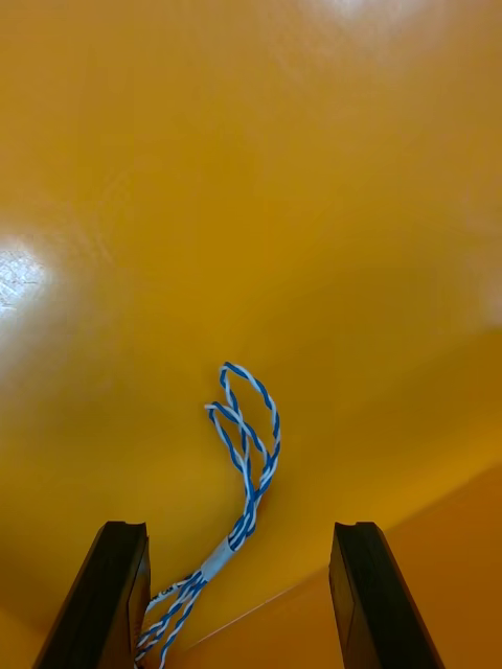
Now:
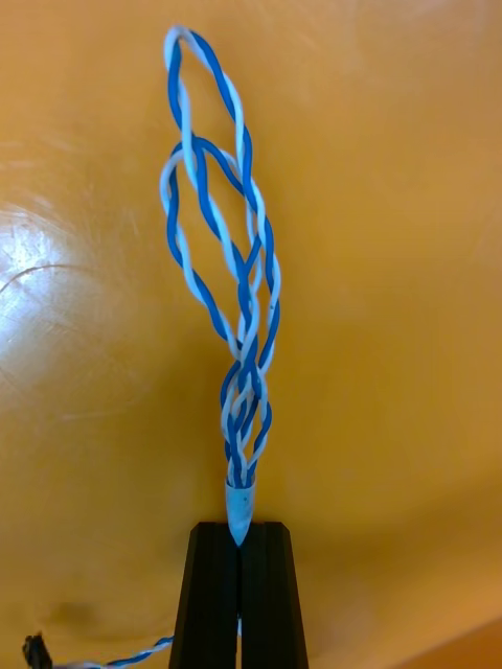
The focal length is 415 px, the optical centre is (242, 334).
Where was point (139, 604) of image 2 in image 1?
[176, 464]
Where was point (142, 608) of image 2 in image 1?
[178, 469]
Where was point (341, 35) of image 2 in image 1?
[360, 25]
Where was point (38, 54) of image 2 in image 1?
[171, 21]
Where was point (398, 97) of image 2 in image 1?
[393, 67]
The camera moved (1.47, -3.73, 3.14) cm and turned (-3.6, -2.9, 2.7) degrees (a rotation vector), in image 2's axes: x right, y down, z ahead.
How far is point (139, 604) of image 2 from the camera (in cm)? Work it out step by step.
Same point in image 1: (176, 464)
Lens distortion: small
Without the rotation = (176, 464) rotated by (3.6, 2.9, -2.7) degrees = (204, 438)
Disparity in y = 438 - 604 = -166 px
Pixels from centre = 438 - 334 = 104 px
Depth = (focal length * move down - pixels from centre * move ahead) / disparity = (415 * (-3.73) - 104 * 3.14) / (-166) = (-1547.95 - 326.56) / (-166) = -1874.51 / (-166) = 11.3 cm
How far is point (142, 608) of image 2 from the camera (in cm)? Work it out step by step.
Same point in image 1: (178, 469)
Lens distortion: too large to triangulate
Depth by eye ≈ 11.1 cm
